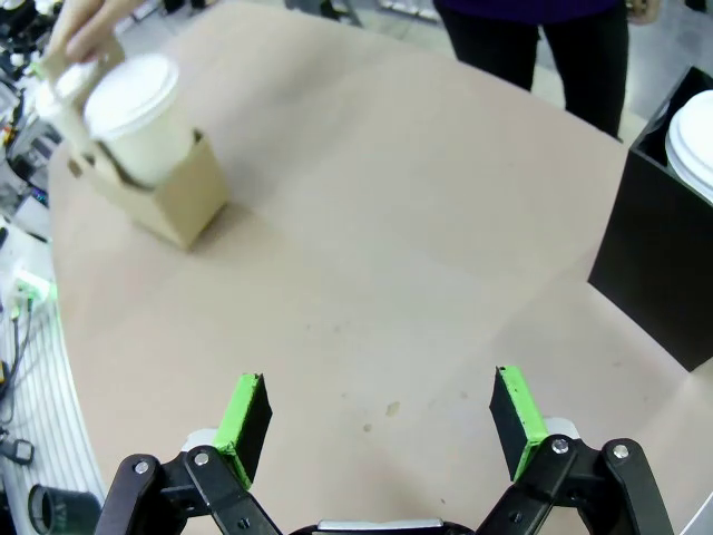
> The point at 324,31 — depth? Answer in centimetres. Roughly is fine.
The distance between the lens and the point at 324,31 is 56 centimetres.
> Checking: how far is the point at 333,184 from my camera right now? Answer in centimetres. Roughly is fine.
Seen from the camera, the point at 333,184 lies at a depth of 39 centimetres.
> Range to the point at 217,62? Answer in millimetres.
In camera coordinates, the point at 217,62 has a depth of 627 millimetres.
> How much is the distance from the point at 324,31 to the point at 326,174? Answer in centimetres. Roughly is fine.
distance from the point at 324,31 to the point at 326,174 is roughly 32 centimetres
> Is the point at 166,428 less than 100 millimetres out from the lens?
no
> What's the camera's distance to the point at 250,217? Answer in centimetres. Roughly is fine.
Seen from the camera, the point at 250,217 lies at a depth of 41 centimetres.
